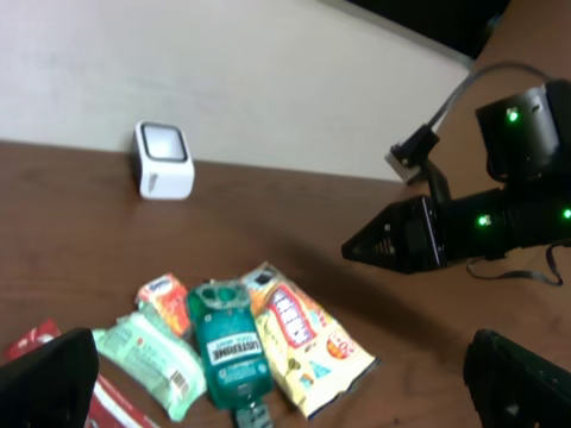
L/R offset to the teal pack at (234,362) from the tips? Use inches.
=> Left by 1.7 in.
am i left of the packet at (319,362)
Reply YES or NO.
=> YES.
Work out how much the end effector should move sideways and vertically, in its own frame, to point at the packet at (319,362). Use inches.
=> Right by 1.8 in / down by 10.7 in.
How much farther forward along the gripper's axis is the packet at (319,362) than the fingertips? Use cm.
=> 24.9 cm.
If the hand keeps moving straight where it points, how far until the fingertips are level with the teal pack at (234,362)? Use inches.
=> 8.6 in.
